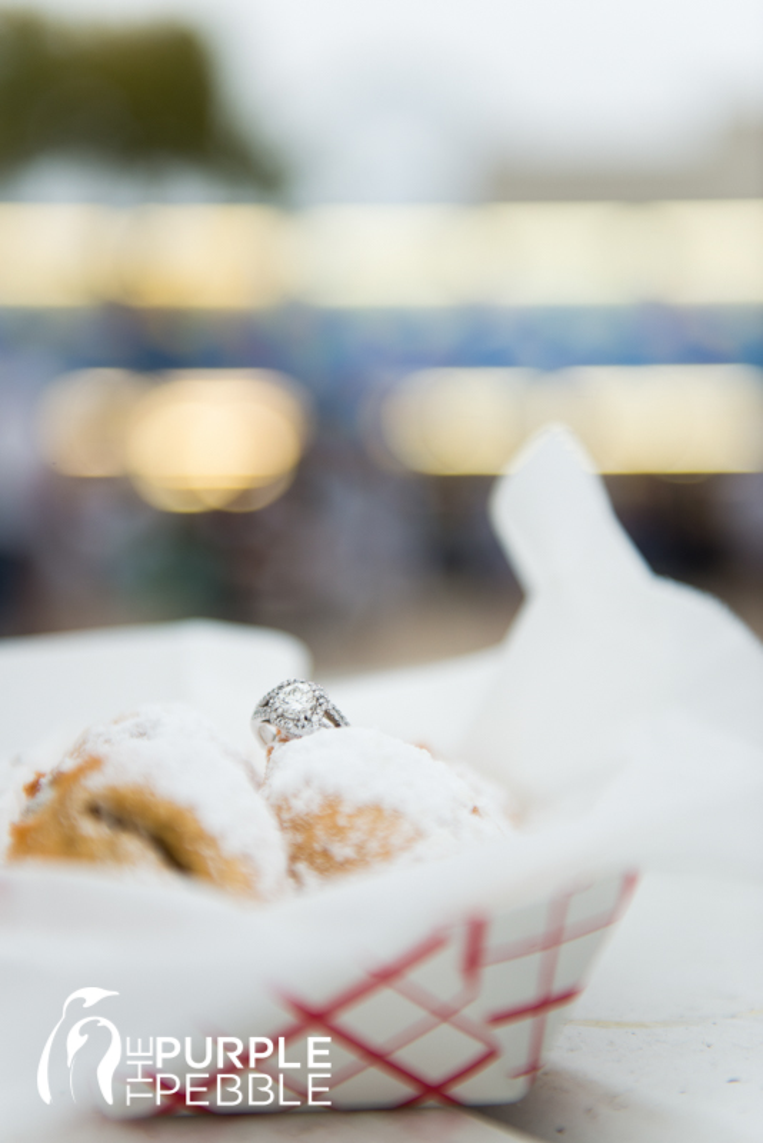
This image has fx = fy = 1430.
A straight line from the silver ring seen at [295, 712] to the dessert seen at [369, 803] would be 52 mm long.
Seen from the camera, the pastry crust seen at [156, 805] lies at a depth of 275 mm.
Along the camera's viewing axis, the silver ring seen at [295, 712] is 344 mm out.
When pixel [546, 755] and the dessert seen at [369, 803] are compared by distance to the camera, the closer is the dessert seen at [369, 803].
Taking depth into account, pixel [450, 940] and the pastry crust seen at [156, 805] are 63 mm apart.
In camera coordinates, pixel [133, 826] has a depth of 276 mm.
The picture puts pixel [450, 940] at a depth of 255 mm.
